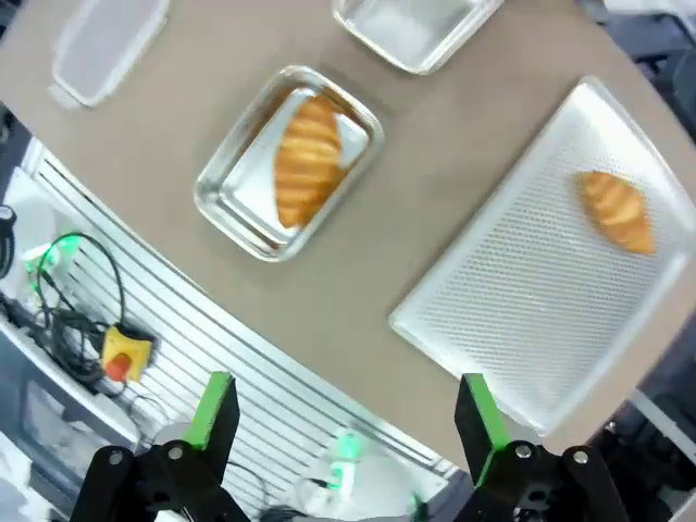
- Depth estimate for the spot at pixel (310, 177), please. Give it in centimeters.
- 39.7 centimeters
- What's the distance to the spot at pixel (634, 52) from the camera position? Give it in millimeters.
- 1109 millimeters
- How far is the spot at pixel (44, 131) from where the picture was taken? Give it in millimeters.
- 423 millimeters
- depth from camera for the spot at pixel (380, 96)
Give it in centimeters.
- 41.3 centimeters
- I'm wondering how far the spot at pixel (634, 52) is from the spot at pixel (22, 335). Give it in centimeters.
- 214.3 centimeters
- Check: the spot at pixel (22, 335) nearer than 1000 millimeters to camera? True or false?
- true
